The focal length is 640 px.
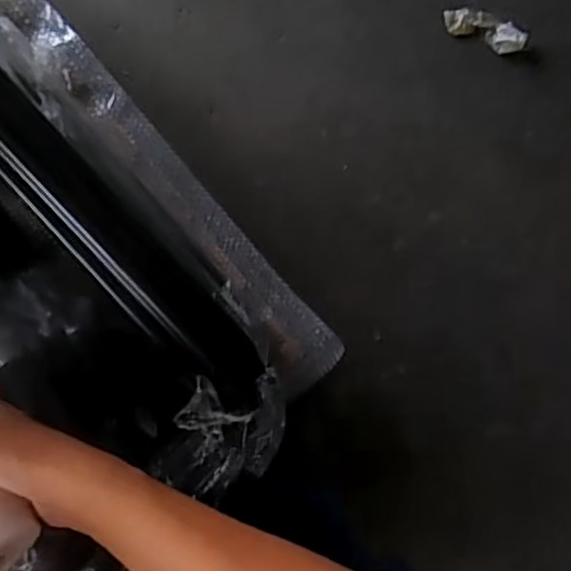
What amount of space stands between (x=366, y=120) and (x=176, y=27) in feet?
1.361

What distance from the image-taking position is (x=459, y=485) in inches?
53.36

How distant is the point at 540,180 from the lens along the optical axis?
1.307 meters

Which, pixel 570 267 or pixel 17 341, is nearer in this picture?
pixel 17 341

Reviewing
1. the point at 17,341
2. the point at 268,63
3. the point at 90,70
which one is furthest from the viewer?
the point at 268,63

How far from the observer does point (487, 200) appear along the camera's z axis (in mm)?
1298

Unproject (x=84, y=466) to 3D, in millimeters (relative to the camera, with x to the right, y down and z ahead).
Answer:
(-102, 91, 327)

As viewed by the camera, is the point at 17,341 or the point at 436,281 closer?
the point at 17,341

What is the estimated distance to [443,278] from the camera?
132.6cm

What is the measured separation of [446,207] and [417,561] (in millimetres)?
727

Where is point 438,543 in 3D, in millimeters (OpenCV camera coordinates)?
(317, 535, 1342)

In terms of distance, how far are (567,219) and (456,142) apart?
0.287m

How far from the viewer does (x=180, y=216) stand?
1075 millimetres

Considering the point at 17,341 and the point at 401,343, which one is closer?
the point at 17,341

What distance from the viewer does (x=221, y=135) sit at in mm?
1219

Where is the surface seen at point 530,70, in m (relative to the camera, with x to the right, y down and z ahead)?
(0.490, -0.430, 1.269)

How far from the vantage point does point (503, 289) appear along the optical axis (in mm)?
1321

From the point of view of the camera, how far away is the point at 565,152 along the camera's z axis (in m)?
1.325

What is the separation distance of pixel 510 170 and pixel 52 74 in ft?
2.882

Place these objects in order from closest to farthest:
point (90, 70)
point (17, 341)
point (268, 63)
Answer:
point (17, 341), point (90, 70), point (268, 63)

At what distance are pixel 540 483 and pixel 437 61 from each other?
0.895 meters

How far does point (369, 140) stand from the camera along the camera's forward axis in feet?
4.120

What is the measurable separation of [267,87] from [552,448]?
0.941 m
